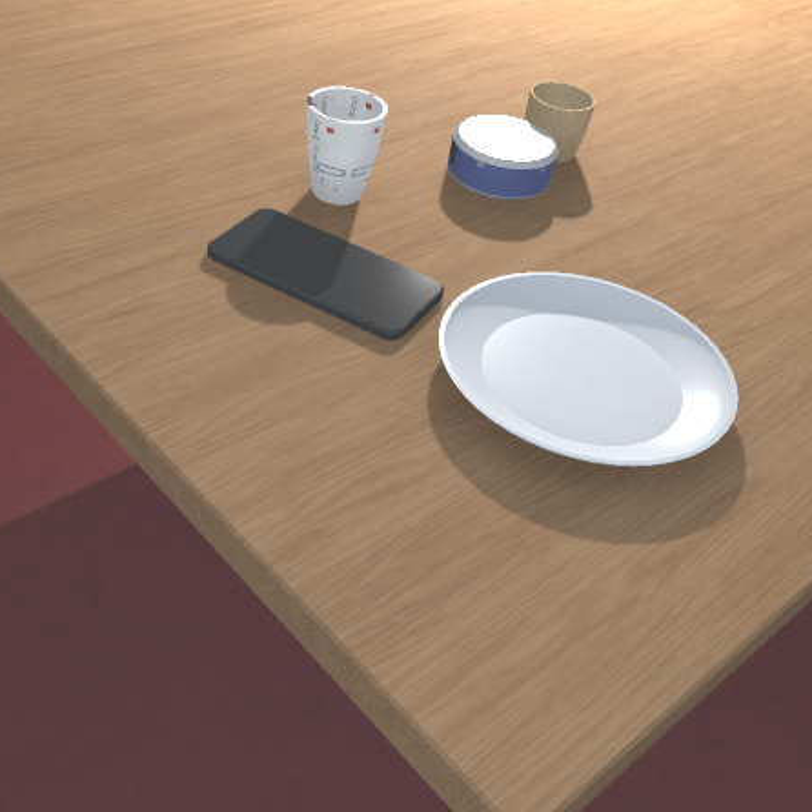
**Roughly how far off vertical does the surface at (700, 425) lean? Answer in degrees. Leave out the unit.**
66

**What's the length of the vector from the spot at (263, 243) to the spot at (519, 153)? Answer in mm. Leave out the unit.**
227

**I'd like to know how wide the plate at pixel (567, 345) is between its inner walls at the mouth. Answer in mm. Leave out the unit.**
181

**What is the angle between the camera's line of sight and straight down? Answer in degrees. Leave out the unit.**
49

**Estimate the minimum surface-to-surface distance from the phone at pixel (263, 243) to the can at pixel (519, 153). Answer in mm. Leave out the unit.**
135

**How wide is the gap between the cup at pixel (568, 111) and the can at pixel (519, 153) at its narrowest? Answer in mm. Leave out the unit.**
6

